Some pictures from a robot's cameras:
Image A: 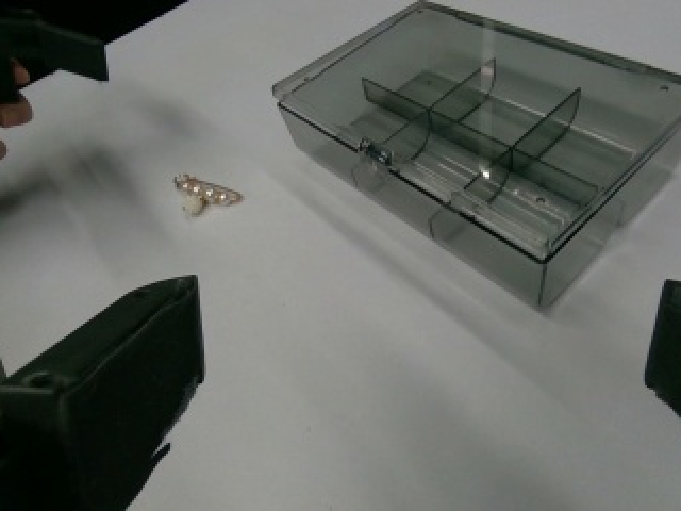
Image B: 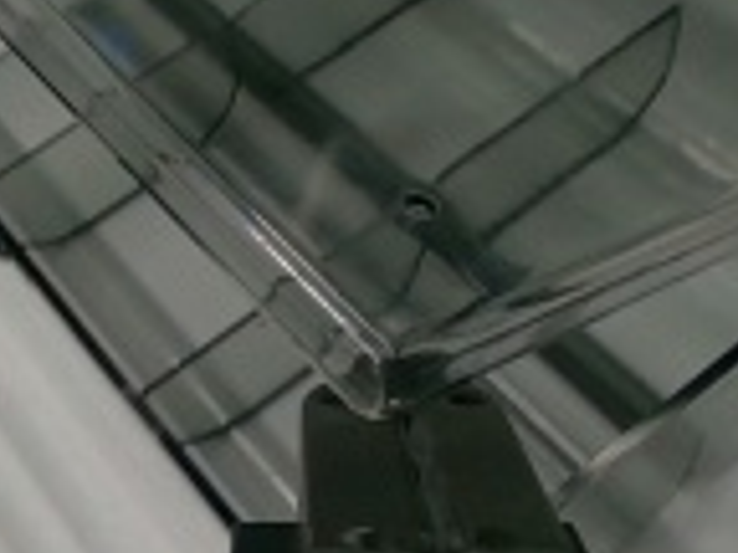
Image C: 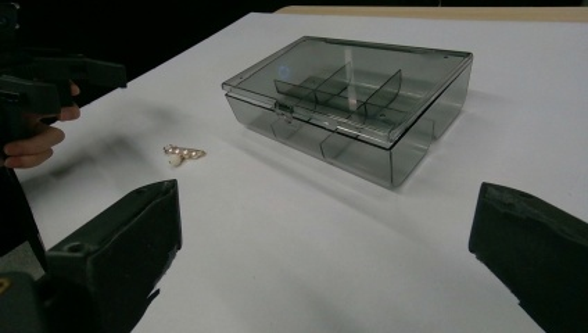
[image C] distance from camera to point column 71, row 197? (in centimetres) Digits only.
32.1
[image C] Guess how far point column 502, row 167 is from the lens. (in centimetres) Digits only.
20.8
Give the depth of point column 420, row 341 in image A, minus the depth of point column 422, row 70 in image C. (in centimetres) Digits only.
-5.4
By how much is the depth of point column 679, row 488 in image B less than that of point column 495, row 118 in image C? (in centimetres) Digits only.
6.6
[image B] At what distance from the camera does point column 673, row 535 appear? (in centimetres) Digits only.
17.8
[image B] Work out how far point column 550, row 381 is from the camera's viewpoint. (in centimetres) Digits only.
19.5
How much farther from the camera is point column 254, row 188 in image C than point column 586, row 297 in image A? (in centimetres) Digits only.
5.7
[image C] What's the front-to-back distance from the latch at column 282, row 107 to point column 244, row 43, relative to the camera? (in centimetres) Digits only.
28.3
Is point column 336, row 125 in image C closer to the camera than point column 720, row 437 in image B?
no
